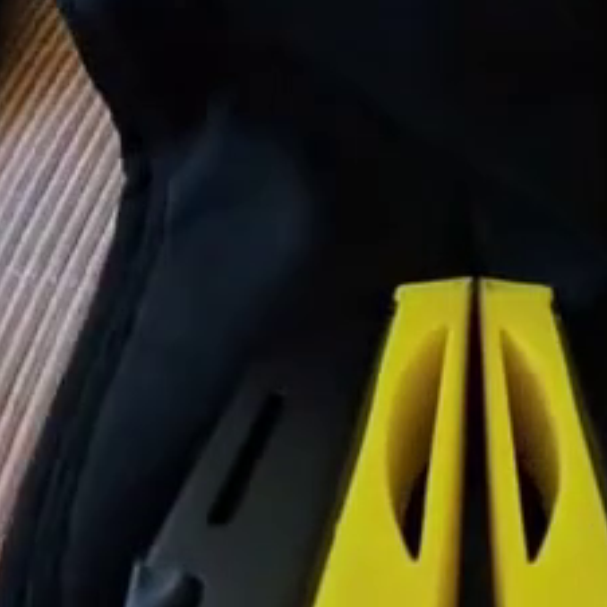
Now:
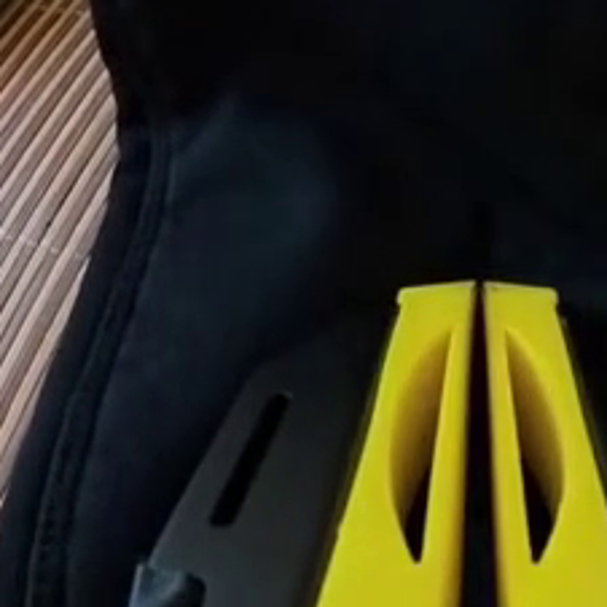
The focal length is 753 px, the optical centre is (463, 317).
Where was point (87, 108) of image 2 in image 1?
[99, 138]
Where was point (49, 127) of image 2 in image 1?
[68, 160]
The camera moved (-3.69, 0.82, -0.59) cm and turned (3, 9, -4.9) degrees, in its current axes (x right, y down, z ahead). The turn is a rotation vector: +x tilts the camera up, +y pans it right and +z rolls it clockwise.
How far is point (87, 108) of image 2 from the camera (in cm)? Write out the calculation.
In image 1: (99, 138)
Lens distortion: too large to triangulate
Estimated depth ≈ 25.0 cm
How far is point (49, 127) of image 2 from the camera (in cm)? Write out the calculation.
In image 1: (68, 160)
Lens distortion: too large to triangulate
Estimated depth ≈ 24.7 cm
